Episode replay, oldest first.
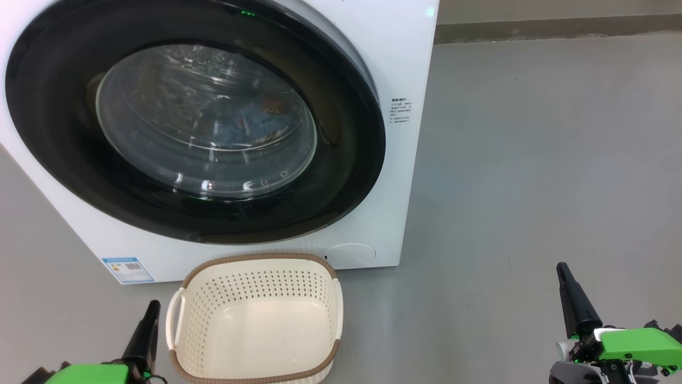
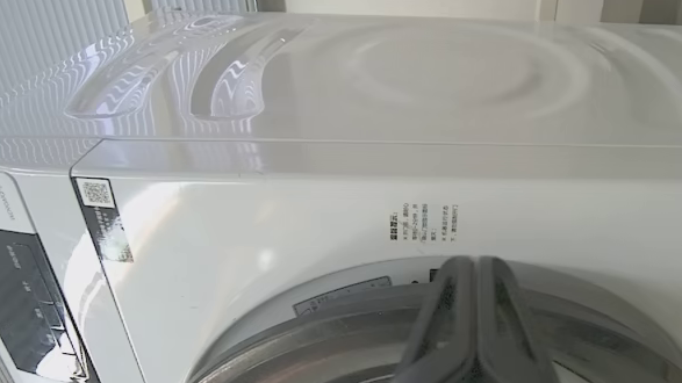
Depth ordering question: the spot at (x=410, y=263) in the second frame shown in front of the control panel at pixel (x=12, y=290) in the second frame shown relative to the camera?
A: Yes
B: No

A

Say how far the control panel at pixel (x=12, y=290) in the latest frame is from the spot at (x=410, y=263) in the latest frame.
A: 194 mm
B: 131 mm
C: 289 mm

C

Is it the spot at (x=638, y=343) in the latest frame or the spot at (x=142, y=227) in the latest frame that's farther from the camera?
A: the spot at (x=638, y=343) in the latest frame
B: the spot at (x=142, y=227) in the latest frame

B

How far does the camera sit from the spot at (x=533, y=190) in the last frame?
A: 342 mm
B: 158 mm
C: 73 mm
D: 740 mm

A

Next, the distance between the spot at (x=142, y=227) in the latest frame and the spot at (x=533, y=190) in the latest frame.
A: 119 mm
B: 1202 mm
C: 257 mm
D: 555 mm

C

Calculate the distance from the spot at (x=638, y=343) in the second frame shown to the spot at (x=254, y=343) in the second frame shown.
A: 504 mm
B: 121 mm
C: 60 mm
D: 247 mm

D

